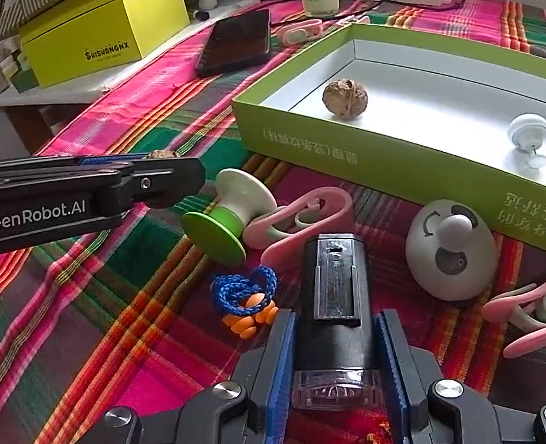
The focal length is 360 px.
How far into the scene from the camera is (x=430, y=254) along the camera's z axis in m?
0.125

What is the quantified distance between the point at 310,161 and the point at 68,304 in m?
0.157

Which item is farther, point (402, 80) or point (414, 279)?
point (402, 80)

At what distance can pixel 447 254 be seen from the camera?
0.123 metres

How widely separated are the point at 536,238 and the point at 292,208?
11.1cm

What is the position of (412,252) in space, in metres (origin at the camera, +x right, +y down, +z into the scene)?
(0.053, 0.012, 0.131)

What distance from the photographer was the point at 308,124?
0.571 feet

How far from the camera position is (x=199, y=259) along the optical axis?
0.176 meters

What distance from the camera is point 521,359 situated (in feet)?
0.342

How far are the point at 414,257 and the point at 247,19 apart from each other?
0.392 m

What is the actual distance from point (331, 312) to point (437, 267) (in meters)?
0.046

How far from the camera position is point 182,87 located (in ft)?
1.075

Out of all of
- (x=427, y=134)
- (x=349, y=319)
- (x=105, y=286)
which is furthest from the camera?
(x=427, y=134)

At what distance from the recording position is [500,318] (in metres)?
0.111

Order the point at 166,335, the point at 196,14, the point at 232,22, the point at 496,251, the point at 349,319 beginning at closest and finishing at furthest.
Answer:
the point at 349,319, the point at 496,251, the point at 166,335, the point at 232,22, the point at 196,14

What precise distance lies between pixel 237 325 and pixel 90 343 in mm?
83

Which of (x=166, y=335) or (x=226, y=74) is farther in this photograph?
(x=226, y=74)

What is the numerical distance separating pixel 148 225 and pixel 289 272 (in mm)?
94

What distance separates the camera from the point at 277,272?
15.4 centimetres

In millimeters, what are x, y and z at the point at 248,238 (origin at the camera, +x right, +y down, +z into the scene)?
(-11, 7, 159)

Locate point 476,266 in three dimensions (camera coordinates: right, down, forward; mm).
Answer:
(77, 17, 121)

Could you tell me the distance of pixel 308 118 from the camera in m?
0.171
